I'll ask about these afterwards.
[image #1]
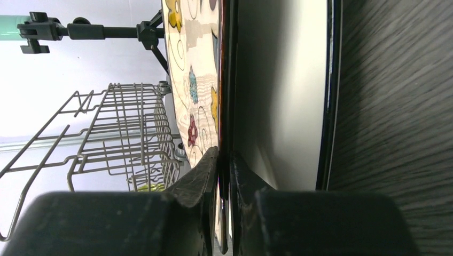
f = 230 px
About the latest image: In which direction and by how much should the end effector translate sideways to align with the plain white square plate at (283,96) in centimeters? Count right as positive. 3.2
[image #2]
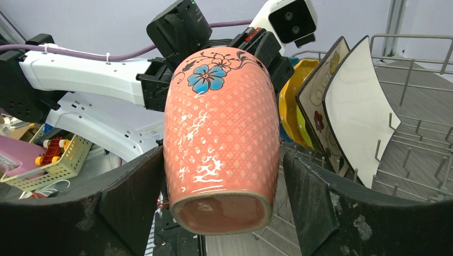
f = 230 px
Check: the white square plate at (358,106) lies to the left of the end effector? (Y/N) N
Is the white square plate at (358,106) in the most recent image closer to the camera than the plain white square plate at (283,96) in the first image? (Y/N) N
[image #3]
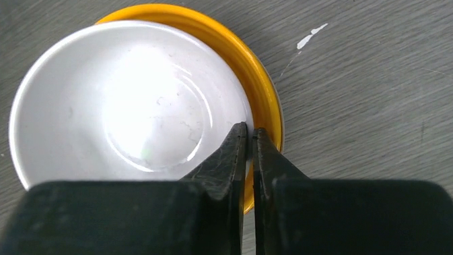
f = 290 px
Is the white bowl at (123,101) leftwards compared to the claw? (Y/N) Y
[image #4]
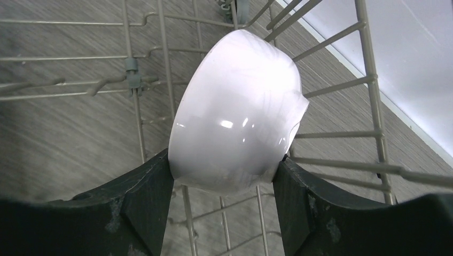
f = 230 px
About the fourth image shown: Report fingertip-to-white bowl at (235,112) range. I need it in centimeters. 4.5
